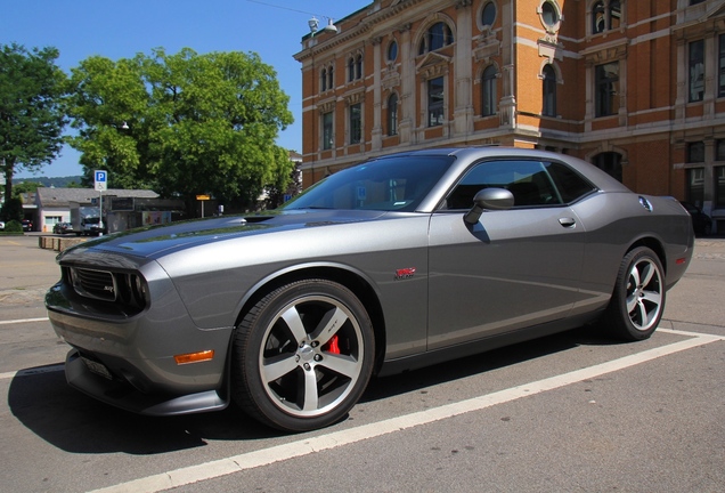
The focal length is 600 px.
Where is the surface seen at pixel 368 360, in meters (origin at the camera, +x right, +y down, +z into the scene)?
(0.03, 0.61, 3.26)

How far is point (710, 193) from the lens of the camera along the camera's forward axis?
28656 mm

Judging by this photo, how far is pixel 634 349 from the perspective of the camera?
15.6 ft

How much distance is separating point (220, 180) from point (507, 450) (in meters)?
44.6

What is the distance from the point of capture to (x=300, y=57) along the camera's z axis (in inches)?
1991

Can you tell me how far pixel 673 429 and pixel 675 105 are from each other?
3101cm

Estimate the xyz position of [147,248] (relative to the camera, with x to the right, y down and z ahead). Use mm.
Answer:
(-1040, 8, 2924)

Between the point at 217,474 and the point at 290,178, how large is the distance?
176ft

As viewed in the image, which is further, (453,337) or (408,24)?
(408,24)

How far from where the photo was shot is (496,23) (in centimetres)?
3209

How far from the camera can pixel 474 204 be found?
12.0 feet

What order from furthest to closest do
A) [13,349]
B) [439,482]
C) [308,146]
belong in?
[308,146], [13,349], [439,482]

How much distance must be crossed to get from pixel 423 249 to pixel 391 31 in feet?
128

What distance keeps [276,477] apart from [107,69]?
163 ft

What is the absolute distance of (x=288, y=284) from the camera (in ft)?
9.81

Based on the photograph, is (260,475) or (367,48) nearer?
(260,475)

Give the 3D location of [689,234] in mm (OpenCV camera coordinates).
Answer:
(2993, -110, 5539)

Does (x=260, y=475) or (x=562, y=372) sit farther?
(x=562, y=372)

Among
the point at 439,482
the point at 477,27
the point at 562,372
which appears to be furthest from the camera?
the point at 477,27

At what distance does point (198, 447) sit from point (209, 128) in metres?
42.5

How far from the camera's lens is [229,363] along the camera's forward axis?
2867 millimetres

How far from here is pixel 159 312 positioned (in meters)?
2.66

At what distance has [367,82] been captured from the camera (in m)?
42.6
